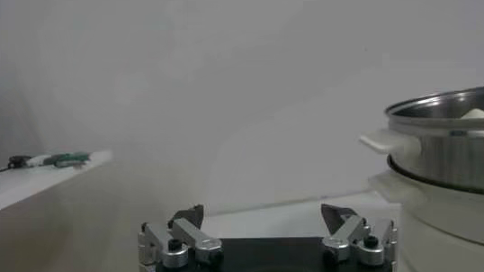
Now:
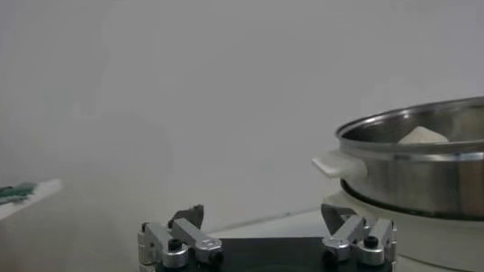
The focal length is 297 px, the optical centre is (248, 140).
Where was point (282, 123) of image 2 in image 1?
[324, 106]
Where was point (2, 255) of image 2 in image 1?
[58, 218]
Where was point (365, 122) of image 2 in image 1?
[417, 103]
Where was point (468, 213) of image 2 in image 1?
out of view
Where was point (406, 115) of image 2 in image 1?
[461, 98]
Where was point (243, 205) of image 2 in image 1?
[280, 186]
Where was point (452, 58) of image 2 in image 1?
out of view
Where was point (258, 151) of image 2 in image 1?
[298, 133]
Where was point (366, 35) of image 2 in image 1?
[418, 15]
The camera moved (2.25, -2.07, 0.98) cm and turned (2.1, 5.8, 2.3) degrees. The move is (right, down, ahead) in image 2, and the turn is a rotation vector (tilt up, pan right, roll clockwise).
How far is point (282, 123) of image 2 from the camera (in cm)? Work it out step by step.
In image 1: (324, 106)
Lens distortion: small
Without the rotation = (324, 106) rotated by (-2.1, -5.8, -2.3) degrees = (291, 115)
Disparity in x = 291 − 282 = 9 px, too small to triangulate
Estimated depth ≈ 68.3 cm
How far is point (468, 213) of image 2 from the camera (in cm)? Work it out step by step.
In image 1: out of view, so can't triangulate
Estimated depth ≈ 26.5 cm
